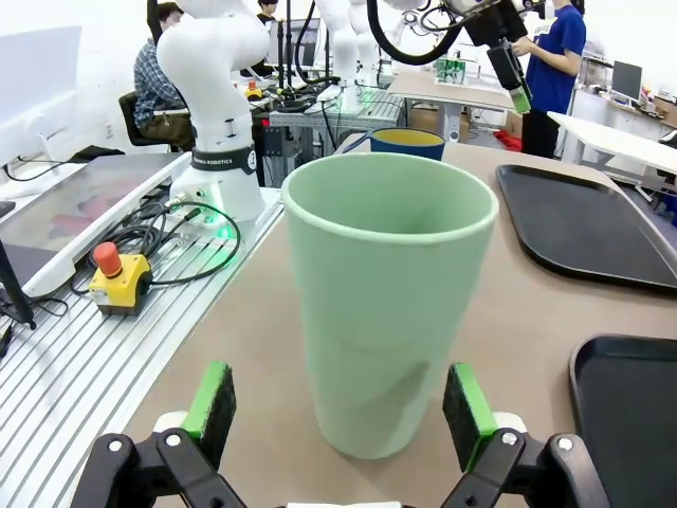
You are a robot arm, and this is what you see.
Depth reading at the trays @ (592,222)? Tell me briefly.
Answer:
I'd estimate 48.5 centimetres.
Could you estimate how far the tumbler @ (388,308) is from the camera? Tell me briefly.
Answer:
It's 13.4 centimetres away.
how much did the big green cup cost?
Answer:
i can't tell what the cup cost from a photo.
From the mug @ (407,141), how far is pixel (475,72)? Tell me briefly.
Answer:
~344.3 centimetres
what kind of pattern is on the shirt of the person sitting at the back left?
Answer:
it looks like a checked or plaid pattern.
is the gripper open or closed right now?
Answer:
it's open
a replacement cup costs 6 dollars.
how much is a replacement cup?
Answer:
6 dollars
The tumbler @ (388,308) to the trays @ (592,222), how far? Tell me briefly.
Answer:
Approximately 51.1 centimetres.
